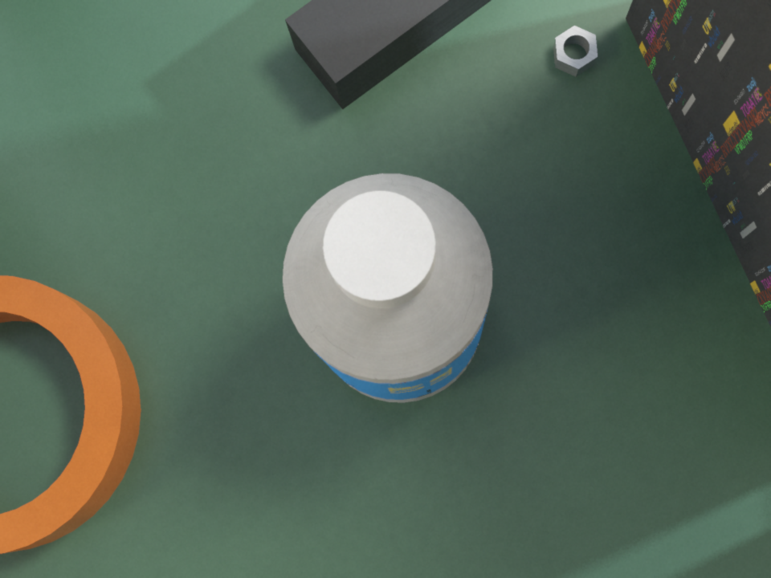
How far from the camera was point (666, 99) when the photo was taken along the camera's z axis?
0.414 m

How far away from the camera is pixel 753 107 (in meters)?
0.338

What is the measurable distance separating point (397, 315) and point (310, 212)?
0.049 meters

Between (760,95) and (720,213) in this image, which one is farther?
(720,213)

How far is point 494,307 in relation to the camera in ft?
1.335

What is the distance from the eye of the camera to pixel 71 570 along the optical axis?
0.397m

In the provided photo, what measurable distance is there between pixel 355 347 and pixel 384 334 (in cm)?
1.1

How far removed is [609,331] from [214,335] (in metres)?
0.155

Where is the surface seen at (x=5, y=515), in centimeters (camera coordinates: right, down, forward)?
(-13.8, 8.3, 37.8)

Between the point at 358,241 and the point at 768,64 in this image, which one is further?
the point at 768,64

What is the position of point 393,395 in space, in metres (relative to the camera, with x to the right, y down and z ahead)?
(0.003, 0.038, 0.368)

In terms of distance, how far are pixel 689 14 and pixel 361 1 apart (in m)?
0.123

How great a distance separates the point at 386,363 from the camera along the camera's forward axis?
1.007 ft

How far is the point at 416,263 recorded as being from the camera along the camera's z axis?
0.277 metres

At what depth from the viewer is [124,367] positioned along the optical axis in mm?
396

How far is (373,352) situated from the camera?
304mm

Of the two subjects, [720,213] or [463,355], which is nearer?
[463,355]
